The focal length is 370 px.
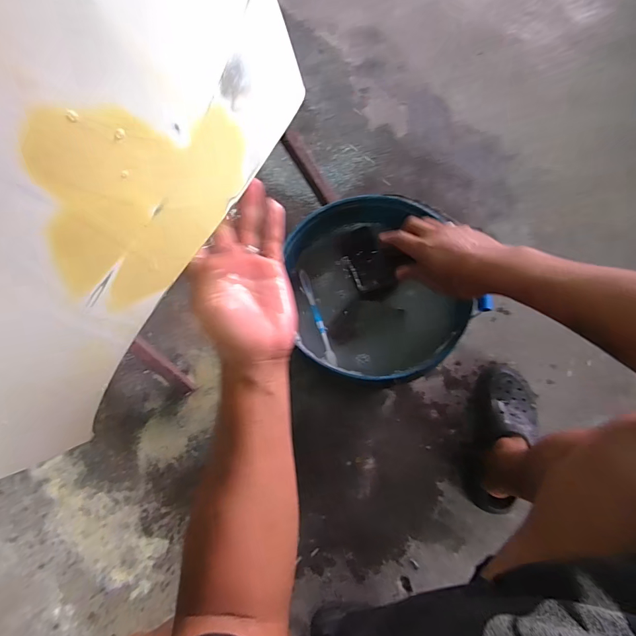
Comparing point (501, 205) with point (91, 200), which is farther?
point (501, 205)

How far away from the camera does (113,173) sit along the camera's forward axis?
0.662 ft

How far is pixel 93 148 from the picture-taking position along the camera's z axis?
0.616 ft

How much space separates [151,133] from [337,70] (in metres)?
1.15

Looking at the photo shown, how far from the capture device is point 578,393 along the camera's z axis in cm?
81.7

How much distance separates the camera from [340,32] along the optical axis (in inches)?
46.68

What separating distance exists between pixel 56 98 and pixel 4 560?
1050mm

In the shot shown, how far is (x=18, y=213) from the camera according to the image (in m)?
0.18

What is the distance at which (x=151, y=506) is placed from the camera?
80.7cm

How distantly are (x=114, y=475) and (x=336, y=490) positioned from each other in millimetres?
480

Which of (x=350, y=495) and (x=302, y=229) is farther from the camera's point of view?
(x=350, y=495)

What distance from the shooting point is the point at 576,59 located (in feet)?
3.41

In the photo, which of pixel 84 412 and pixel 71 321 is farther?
pixel 84 412

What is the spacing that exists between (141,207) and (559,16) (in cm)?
153.9

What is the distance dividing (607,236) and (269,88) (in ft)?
3.05

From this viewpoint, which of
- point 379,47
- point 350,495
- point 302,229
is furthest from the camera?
point 379,47

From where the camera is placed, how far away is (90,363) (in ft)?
0.91

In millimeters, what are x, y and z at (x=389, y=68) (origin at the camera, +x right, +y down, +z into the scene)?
(219, -768, 1148)

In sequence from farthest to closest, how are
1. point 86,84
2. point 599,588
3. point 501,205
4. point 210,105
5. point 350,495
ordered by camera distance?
1. point 501,205
2. point 350,495
3. point 599,588
4. point 210,105
5. point 86,84

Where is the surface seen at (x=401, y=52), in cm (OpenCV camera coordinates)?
(27.2, -86.2, 121.1)

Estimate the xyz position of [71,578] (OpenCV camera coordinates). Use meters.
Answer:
(-0.512, 0.539, 0.773)

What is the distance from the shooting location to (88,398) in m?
0.31

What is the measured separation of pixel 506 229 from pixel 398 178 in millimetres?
330
